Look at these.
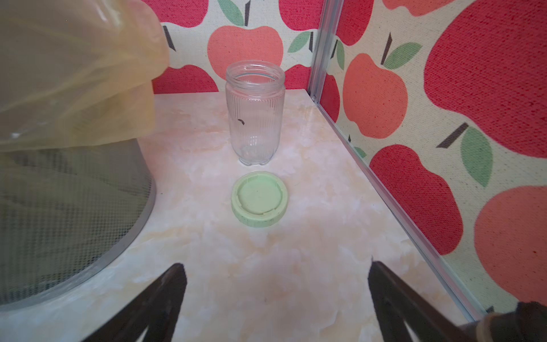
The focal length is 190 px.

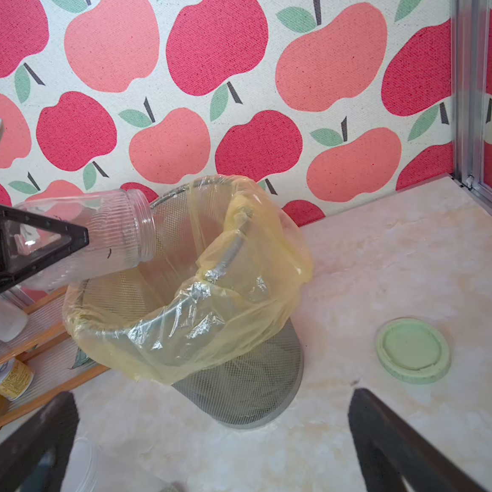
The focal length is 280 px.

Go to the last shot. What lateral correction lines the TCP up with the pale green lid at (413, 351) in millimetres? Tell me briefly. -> Around 264 millimetres right.
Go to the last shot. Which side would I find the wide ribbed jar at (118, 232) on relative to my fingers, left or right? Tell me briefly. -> Left, judging by the image.
